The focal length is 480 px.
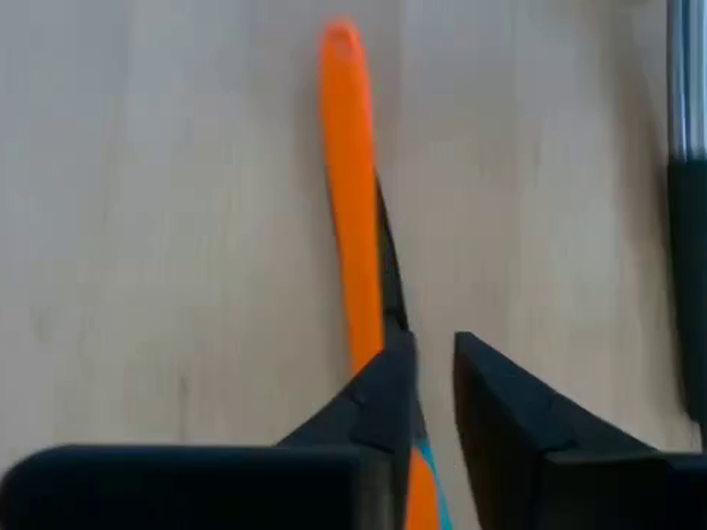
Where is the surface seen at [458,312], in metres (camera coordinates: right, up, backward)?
(0.039, -0.018, -0.174)

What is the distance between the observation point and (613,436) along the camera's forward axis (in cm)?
5.9

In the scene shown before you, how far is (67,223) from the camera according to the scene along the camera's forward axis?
15.5 cm

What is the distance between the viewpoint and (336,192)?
161 mm

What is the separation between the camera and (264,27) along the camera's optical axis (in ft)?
0.57

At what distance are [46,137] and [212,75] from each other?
5.6 cm

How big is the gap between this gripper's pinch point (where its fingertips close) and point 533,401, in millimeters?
40

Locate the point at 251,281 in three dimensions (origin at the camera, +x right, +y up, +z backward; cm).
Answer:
(-3.4, -0.6, -16.3)

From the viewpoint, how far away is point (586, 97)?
19.2cm

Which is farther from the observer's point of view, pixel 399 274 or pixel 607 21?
pixel 607 21

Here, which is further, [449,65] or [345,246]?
[449,65]

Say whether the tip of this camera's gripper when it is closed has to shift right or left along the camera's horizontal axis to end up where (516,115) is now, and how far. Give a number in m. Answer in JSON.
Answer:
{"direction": "right", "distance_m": 0.047}

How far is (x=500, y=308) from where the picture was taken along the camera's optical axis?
177 millimetres

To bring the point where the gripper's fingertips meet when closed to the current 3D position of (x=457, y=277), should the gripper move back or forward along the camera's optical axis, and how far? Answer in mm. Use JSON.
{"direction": "forward", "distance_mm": 67}

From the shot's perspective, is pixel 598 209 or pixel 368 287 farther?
pixel 598 209

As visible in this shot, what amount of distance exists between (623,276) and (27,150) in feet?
0.72

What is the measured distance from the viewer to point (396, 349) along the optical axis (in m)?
0.09

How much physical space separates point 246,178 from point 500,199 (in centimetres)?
9.4

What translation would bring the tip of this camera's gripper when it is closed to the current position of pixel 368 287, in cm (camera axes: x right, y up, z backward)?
(-1.3, 1.3, -4.8)

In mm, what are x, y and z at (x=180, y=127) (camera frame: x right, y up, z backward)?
(-58, 46, -164)

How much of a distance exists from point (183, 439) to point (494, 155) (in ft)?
0.49

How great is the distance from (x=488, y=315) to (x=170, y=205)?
0.387 feet

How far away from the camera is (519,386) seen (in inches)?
2.95

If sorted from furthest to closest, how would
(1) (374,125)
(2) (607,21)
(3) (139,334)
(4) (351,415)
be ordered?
(2) (607,21), (1) (374,125), (3) (139,334), (4) (351,415)

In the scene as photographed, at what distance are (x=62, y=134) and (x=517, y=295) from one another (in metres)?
0.17

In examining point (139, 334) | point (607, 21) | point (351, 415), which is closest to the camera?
point (351, 415)

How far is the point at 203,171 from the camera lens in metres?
0.16
